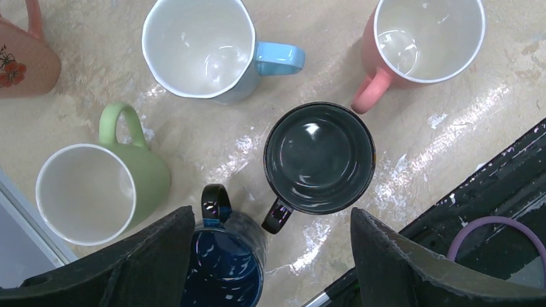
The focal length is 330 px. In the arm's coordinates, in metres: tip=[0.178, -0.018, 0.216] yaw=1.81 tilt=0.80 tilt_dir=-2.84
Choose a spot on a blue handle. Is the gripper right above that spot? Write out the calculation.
Blue handle: at (278, 57)
Going straight down, the gripper lands at: (289, 183)
Gap right in the picture ≈ -0.007 m
Gap up in the picture ≈ 0.096 m
Picture right, in the arm's axes = (cos(yaw), sin(yaw)) = (cos(1.81), sin(1.81)) = (-0.237, 0.972)
Picture up, in the arm's axes = (-sin(yaw), cos(yaw)) = (-0.972, -0.237)
Move = gap right * picture right + gap up * picture up = -0.007 * (-0.237, 0.972) + 0.096 * (-0.972, -0.237) = (-0.092, -0.030) m
New position = tip + move = (0.178, -0.018) + (-0.092, -0.030) = (0.086, -0.048) m
Length of the move = sqrt((-0.092)^2 + (-0.030)^2) = 0.097 m
Lined up (within 0.02 m)? 0.097 >= 0.02, so no
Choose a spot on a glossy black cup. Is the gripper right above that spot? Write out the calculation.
Glossy black cup: at (319, 150)
Going straight down, the gripper lands at: (289, 183)
Gap right in the picture ≈ 0.025 m
Gap up in the picture ≈ 0.027 m
Picture right, in the arm's axes = (cos(yaw), sin(yaw)) = (cos(1.81), sin(1.81)) = (-0.237, 0.972)
Picture up, in the arm's axes = (-sin(yaw), cos(yaw)) = (-0.972, -0.237)
Move = gap right * picture right + gap up * picture up = 0.025 * (-0.237, 0.972) + 0.027 * (-0.972, -0.237) = (-0.032, 0.018) m
New position = tip + move = (0.178, -0.018) + (-0.032, 0.018) = (0.146, 0.000) m
Length of the move = sqrt((-0.032)^2 + 0.018^2) = 0.037 m
Lined up (within 0.02 m)? 0.037 >= 0.02, so no
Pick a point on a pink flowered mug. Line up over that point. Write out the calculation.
Pink flowered mug: at (7, 61)
Going straight down, the gripper lands at: (289, 183)
Gap right in the picture ≈ -0.235 m
Gap up in the picture ≈ 0.101 m
Picture right, in the arm's axes = (cos(yaw), sin(yaw)) = (cos(1.81), sin(1.81)) = (-0.237, 0.972)
Picture up, in the arm's axes = (-sin(yaw), cos(yaw)) = (-0.972, -0.237)
Move = gap right * picture right + gap up * picture up = -0.235 * (-0.237, 0.972) + 0.101 * (-0.972, -0.237) = (-0.042, -0.252) m
New position = tip + move = (0.178, -0.018) + (-0.042, -0.252) = (0.136, -0.270) m
Length of the move = sqrt((-0.042)^2 + (-0.252)^2) = 0.255 m
Lined up before the move (within 0.02 m)? 0.255 >= 0.02, so no
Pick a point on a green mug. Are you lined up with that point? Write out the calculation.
Green mug: at (102, 184)
Going straight down, the gripper lands at: (289, 183)
Gap right in the picture ≈ -0.190 m
Gap up in the picture ≈ -0.008 m
Picture right, in the arm's axes = (cos(yaw), sin(yaw)) = (cos(1.81), sin(1.81)) = (-0.237, 0.972)
Picture up, in the arm's axes = (-sin(yaw), cos(yaw)) = (-0.972, -0.237)
Move = gap right * picture right + gap up * picture up = -0.190 * (-0.237, 0.972) + (-0.008) * (-0.972, -0.237) = (0.053, -0.183) m
New position = tip + move = (0.178, -0.018) + (0.053, -0.183) = (0.231, -0.201) m
Length of the move = sqrt(0.053^2 + (-0.183)^2) = 0.191 m
Lined up (within 0.02 m)? 0.191 >= 0.02, so no
